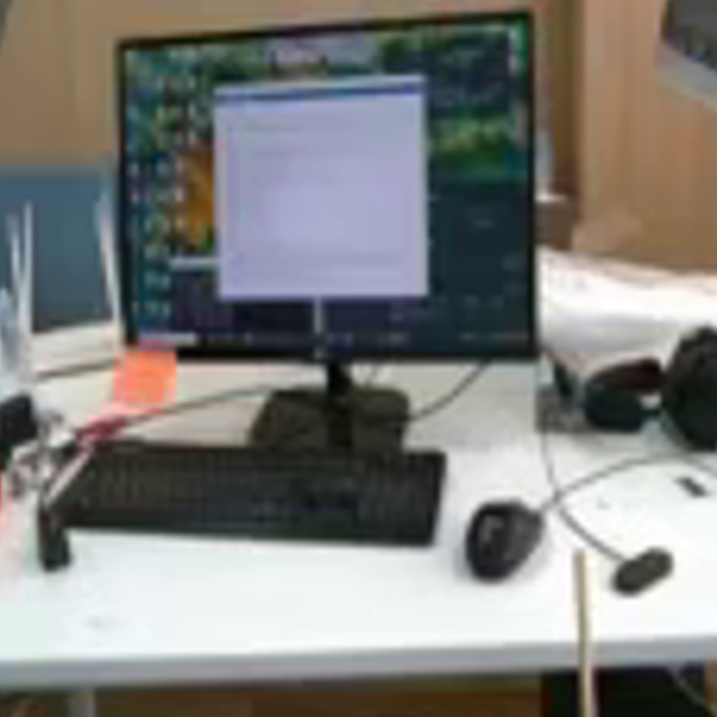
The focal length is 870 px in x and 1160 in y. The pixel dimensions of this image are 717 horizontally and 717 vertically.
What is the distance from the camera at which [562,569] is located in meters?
0.853

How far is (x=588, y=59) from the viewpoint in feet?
7.998

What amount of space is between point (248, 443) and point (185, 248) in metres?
0.208

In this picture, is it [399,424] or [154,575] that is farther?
[399,424]

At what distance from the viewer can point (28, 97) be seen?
8.743 ft

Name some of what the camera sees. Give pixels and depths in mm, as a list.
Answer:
- keyboard (254, 493): 976 mm
- lit monitor (323, 191): 1078 mm
- mouse (500, 537): 849 mm
- side table (374, 606): 820 mm

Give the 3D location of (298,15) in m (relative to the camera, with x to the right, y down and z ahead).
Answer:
(-0.184, -0.794, 2.591)

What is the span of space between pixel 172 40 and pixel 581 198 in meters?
1.672

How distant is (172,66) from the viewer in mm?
1095

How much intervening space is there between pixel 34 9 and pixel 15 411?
5.923 feet

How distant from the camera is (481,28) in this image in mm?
1021

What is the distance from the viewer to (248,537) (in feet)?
3.058

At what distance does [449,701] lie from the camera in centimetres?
188.2

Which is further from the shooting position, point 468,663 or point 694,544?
point 694,544

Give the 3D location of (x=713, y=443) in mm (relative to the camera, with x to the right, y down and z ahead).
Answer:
(420, 75, 1026)

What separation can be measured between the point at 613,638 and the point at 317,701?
1.240 metres

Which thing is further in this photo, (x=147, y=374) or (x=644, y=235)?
(x=644, y=235)

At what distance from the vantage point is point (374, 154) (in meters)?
1.061
